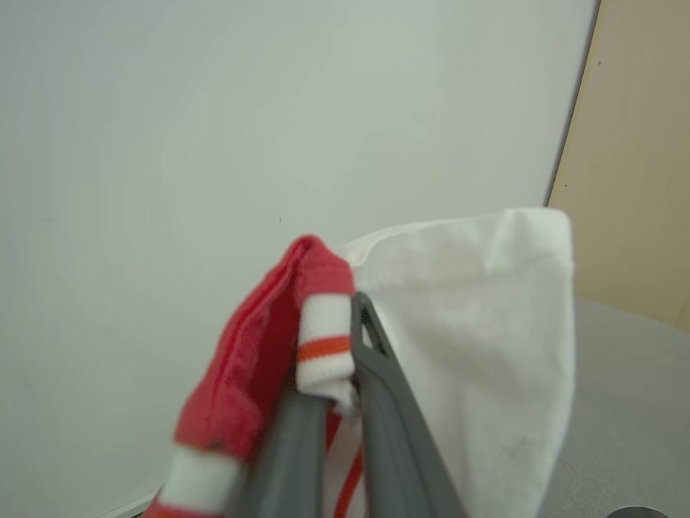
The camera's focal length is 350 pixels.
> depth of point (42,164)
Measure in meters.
~0.418 m
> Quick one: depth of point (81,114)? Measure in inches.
~17.1 in
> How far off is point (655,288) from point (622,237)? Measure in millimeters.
~220 mm
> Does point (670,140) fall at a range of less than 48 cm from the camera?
no
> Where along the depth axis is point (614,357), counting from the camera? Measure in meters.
~0.788 m
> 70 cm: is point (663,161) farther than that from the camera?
yes
